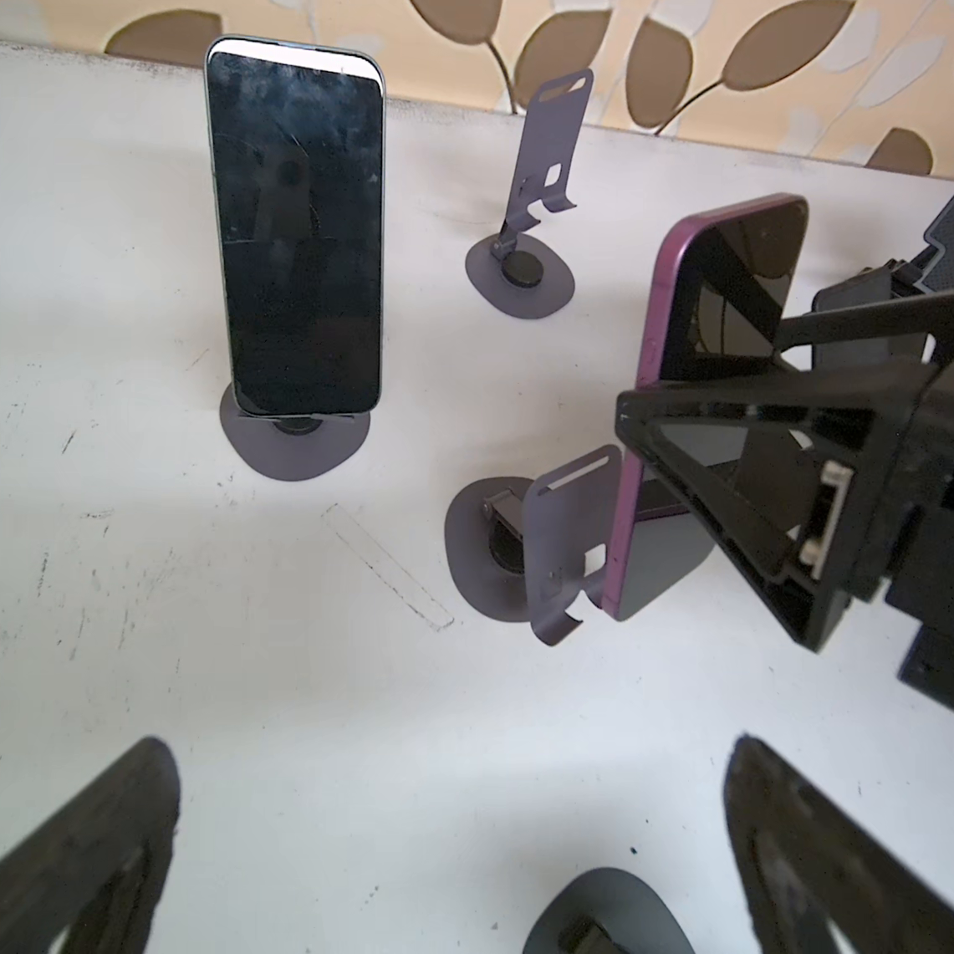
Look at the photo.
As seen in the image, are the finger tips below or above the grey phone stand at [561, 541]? Below
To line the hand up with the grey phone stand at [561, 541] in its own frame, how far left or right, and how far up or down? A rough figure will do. 5 cm right; 6 cm down
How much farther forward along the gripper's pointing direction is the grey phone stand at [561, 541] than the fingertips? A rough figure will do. About 15 cm
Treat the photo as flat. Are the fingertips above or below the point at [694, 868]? Above
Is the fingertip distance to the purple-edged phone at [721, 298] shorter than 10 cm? No
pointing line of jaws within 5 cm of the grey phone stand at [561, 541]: No
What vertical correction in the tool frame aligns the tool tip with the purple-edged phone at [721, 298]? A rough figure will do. 5 cm up
